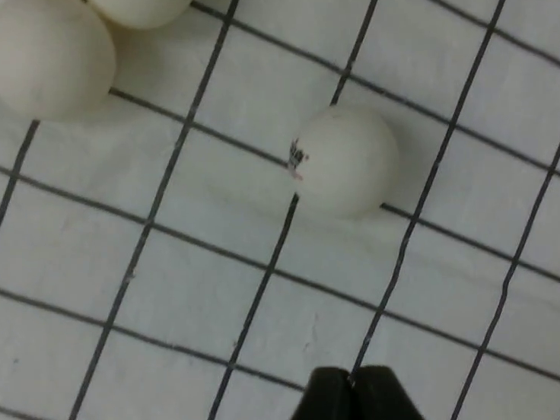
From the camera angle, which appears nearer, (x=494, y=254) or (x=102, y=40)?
(x=102, y=40)

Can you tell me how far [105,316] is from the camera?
257 mm

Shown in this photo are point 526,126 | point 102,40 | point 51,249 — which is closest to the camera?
point 102,40

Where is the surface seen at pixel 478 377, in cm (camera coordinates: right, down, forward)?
(8.3, 7.0, 28.1)

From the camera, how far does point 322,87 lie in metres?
0.266

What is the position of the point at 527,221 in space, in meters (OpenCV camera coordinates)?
(0.103, 0.005, 0.281)

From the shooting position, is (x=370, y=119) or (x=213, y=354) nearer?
(x=370, y=119)

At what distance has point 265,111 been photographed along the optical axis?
0.263 meters

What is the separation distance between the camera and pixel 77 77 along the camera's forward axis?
8.76 inches

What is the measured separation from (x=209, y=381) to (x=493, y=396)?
0.389ft

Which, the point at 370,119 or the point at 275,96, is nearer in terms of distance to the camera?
the point at 370,119

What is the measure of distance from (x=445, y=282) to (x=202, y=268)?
98mm

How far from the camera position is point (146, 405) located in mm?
261

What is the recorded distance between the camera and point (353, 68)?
0.268 m

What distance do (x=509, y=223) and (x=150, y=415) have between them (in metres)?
0.162

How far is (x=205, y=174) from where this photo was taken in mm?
261

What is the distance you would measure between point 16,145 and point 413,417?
0.198m

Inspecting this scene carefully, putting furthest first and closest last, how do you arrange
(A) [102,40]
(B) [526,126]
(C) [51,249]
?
(B) [526,126] > (C) [51,249] > (A) [102,40]

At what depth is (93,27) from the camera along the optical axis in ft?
0.742

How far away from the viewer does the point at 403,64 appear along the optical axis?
0.270 metres

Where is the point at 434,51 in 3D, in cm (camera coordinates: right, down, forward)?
(6.1, -6.3, 27.2)

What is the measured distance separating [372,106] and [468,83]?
0.134 feet

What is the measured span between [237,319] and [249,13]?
0.376 feet
